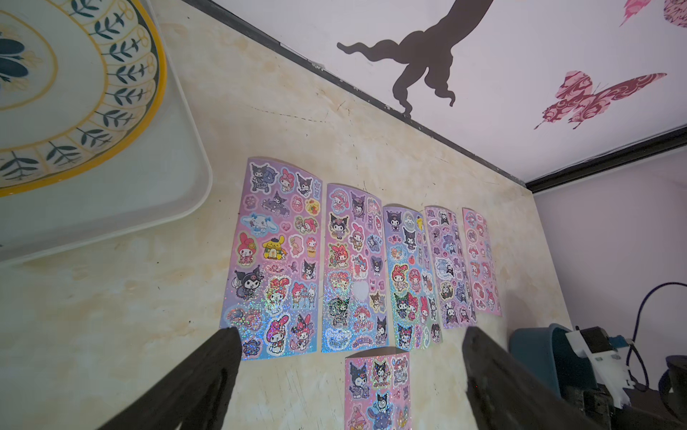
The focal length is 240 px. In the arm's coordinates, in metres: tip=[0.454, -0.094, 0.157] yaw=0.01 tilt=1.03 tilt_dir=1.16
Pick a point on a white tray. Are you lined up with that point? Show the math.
White tray: at (178, 208)
Where the gripper would land if lowered vertically: (254, 333)
Gap right in the image ≈ -0.074 m
Gap up in the image ≈ 0.086 m
Image right, in the arm's axes = (cos(yaw), sin(yaw)) = (cos(0.01), sin(0.01)) = (1.000, 0.010)
Image up, in the arm's axes = (-sin(yaw), cos(yaw)) = (-0.010, 1.000)
Move = gap right * image right + gap up * image up = -0.074 * (1.000, 0.010) + 0.086 * (-0.010, 1.000) = (-0.075, 0.085) m
Goal = tip + move = (0.454, -0.094) + (-0.075, 0.085) = (0.379, -0.009) m
Distance to move = sqrt((-0.075)^2 + 0.085^2) = 0.113 m
Lined up (within 0.02 m)? 0.113 >= 0.02, so no
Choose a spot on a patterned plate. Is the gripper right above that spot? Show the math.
Patterned plate: at (93, 122)
Where the gripper would land if lowered vertically: (254, 333)
Gap right in the image ≈ -0.135 m
Gap up in the image ≈ 0.128 m
Image right, in the arm's axes = (cos(yaw), sin(yaw)) = (cos(0.01), sin(0.01)) = (1.000, 0.010)
Image up, in the arm's axes = (-sin(yaw), cos(yaw)) = (-0.010, 1.000)
Move = gap right * image right + gap up * image up = -0.135 * (1.000, 0.010) + 0.128 * (-0.010, 1.000) = (-0.136, 0.127) m
Goal = tip + move = (0.454, -0.094) + (-0.136, 0.127) = (0.318, 0.033) m
Distance to move = sqrt((-0.136)^2 + 0.127^2) = 0.186 m
Lined up (within 0.02 m)? 0.186 >= 0.02, so no
